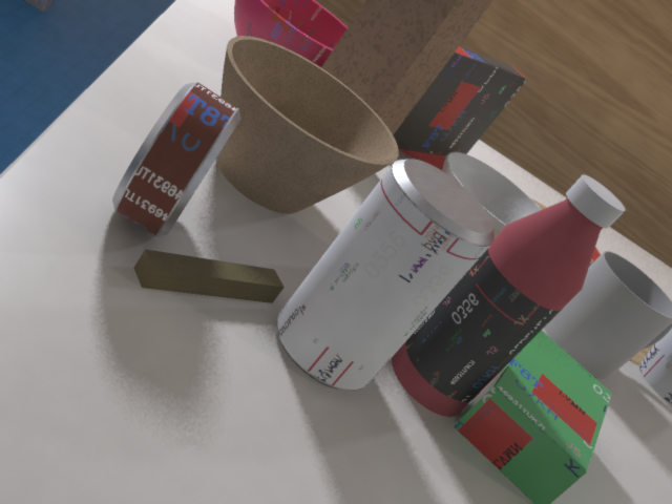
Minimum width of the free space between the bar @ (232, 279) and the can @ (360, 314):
0.8 centimeters
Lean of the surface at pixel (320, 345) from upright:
0°
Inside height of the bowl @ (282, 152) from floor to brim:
7.4 centimeters
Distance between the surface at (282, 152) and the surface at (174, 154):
11.7 centimeters
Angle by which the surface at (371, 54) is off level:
90°
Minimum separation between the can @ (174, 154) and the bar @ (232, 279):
1.2 centimeters
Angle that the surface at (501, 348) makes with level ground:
90°
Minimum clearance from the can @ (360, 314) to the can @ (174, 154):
7.7 centimeters
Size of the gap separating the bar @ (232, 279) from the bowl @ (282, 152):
7.7 centimeters
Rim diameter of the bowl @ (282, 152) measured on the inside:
13.3 centimeters
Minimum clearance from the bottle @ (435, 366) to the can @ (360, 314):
2.3 centimeters
